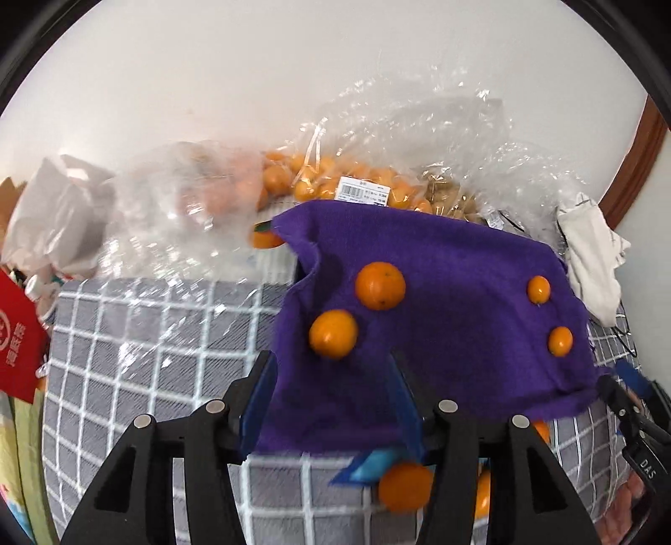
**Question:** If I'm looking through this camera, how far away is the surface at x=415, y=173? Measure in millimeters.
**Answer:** ~292 mm

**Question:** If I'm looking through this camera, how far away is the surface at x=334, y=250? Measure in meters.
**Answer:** ~0.239 m

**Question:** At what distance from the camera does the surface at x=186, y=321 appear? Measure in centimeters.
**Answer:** ~19.2 cm

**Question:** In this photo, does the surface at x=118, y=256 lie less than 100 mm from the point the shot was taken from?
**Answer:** no

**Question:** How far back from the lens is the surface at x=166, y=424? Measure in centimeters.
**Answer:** ~6.6 cm

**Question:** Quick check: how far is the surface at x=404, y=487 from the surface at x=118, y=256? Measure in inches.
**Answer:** ~11.6 in

